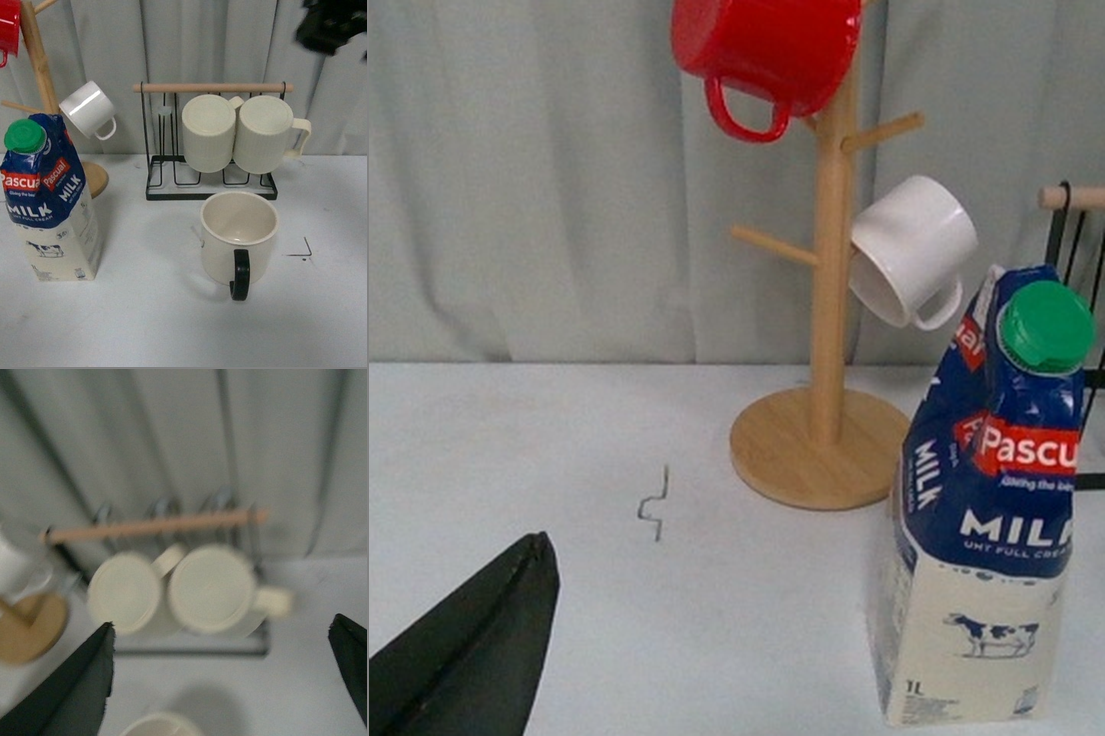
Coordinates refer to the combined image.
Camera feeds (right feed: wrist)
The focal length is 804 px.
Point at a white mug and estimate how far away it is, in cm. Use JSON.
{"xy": [915, 246], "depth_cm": 46.4}
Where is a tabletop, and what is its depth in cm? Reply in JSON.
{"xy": [397, 544], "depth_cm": 46.0}
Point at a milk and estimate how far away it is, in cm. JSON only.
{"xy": [988, 504], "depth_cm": 27.9}
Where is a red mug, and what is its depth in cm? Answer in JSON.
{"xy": [767, 11], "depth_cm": 35.3}
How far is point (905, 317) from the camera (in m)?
0.48
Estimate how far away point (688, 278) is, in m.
0.58
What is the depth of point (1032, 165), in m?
0.53
